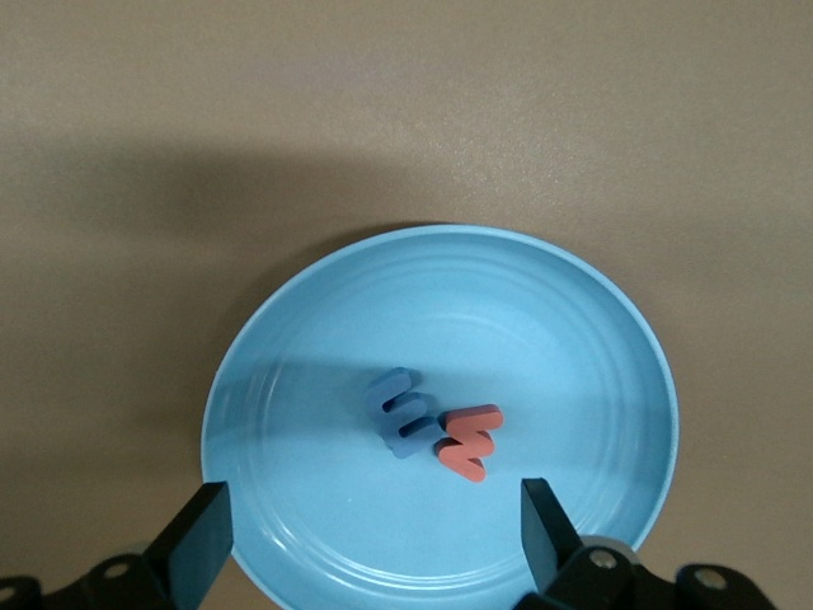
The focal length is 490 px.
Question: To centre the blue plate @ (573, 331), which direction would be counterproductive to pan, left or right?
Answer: left

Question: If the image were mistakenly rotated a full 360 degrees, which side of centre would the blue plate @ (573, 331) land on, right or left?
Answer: right

